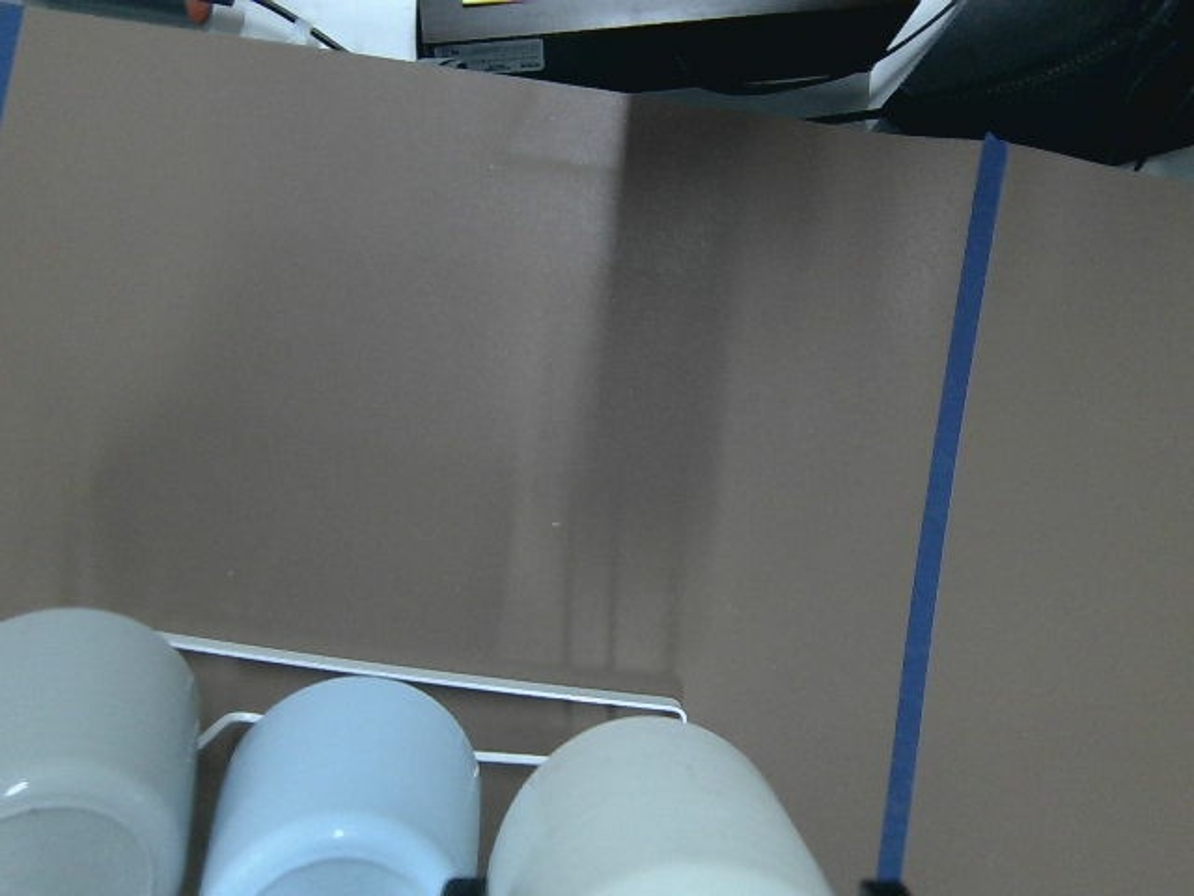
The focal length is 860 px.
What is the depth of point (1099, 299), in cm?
35.4
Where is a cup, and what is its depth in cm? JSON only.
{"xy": [321, 829], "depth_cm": 18.9}
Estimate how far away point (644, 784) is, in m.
0.160
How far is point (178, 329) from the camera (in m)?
0.342
